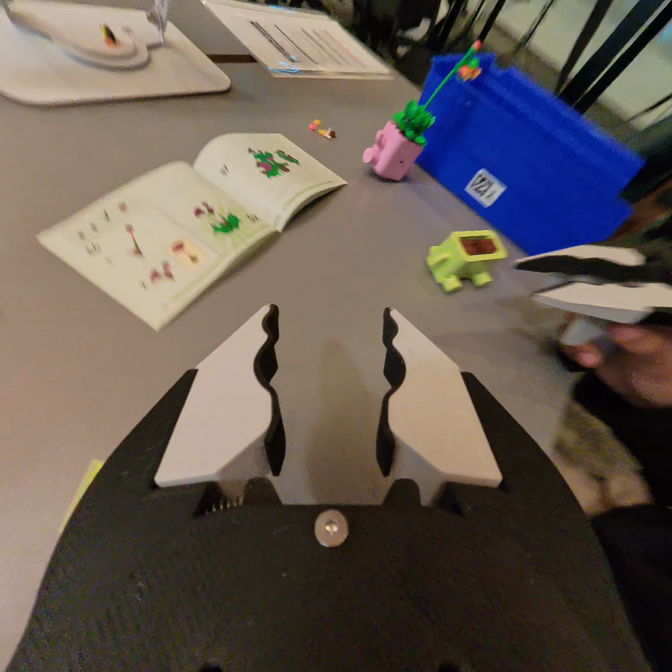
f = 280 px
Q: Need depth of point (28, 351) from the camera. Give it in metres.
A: Looks like 0.164 m.
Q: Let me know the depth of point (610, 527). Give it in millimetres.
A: Close to 251 mm.
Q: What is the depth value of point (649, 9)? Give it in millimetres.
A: I'd say 973 mm.
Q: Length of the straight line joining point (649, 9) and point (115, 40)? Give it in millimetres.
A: I get 1685 mm.
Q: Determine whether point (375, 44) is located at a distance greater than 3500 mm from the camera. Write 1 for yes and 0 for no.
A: 0
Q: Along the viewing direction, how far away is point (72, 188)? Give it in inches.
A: I'd say 8.7 in.
